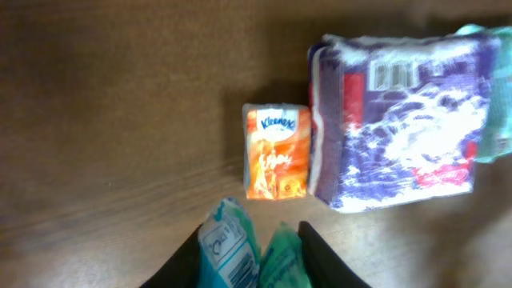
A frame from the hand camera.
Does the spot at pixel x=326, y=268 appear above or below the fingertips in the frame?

below

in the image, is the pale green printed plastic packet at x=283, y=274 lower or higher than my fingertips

lower

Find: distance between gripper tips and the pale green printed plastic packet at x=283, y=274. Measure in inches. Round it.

1 inch

